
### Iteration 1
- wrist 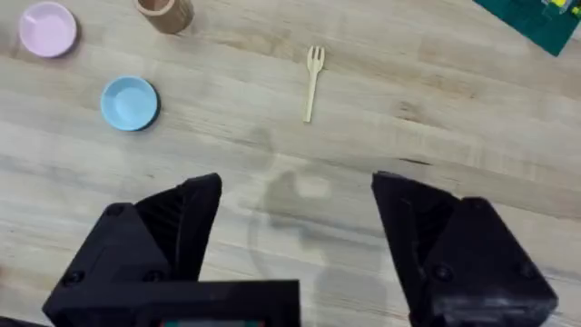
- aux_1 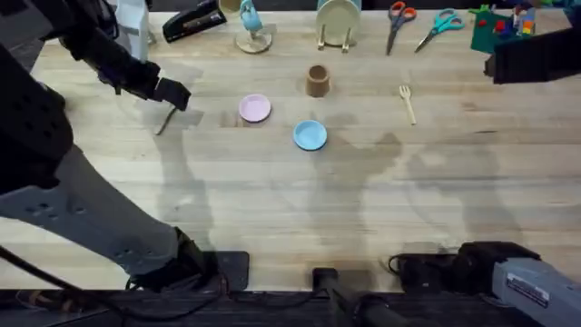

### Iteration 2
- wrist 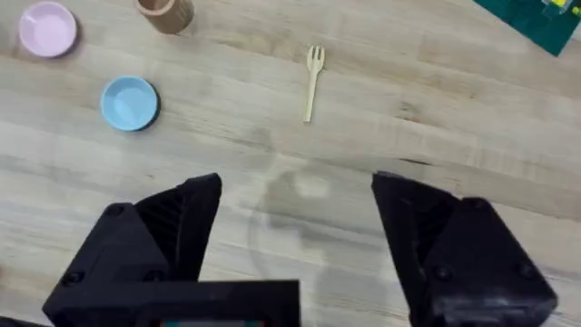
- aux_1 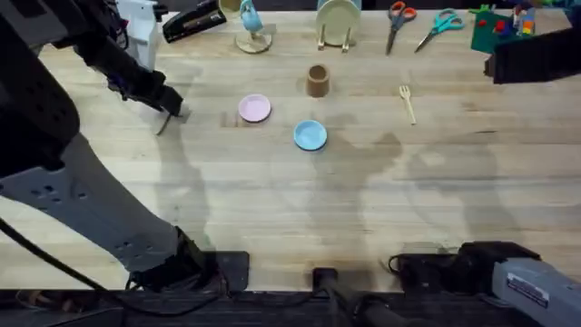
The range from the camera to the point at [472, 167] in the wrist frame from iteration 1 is 49.7 centimeters.
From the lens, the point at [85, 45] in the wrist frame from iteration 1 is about 48.3 centimeters away.
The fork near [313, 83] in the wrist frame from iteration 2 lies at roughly 48.8 centimeters from the camera.
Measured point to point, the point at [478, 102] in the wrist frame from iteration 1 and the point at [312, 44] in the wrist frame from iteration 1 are 26.6 centimeters apart.
